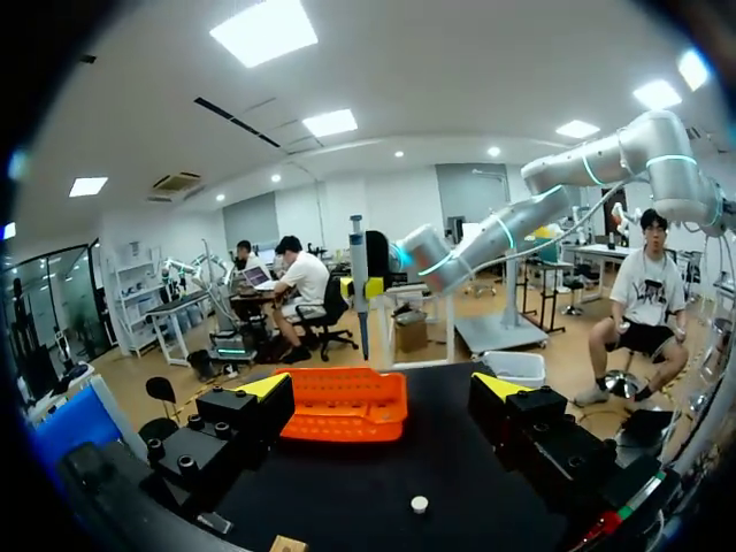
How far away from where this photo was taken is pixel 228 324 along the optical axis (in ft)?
8.118

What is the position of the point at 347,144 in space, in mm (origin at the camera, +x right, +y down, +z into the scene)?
(-474, -2168, 3239)

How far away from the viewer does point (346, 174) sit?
4.745m

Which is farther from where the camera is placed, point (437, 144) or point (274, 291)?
point (437, 144)

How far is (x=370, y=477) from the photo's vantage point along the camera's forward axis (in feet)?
0.991

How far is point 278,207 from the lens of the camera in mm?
5160

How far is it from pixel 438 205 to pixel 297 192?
3179 millimetres

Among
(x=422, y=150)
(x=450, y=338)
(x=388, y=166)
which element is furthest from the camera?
(x=388, y=166)

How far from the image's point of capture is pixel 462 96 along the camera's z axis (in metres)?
2.008

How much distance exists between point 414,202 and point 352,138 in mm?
2172

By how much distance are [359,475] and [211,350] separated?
9.396 feet

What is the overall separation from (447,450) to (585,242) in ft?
16.265

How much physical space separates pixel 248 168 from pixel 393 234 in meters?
3.185

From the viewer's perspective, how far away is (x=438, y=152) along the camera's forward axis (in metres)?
3.927

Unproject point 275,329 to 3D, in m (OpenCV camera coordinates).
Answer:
(-1.390, 0.571, 3.041)

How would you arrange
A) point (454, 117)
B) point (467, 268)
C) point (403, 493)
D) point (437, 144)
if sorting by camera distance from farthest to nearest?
point (437, 144) → point (454, 117) → point (467, 268) → point (403, 493)

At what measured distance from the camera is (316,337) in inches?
106.62

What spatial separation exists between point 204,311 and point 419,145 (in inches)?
196.01

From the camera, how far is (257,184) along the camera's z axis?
4150 mm

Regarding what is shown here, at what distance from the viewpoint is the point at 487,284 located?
4.234 m

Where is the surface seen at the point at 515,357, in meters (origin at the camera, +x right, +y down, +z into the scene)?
(0.907, 0.466, 1.394)

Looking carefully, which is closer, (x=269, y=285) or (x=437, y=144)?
(x=269, y=285)

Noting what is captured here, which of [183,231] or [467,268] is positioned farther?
[183,231]
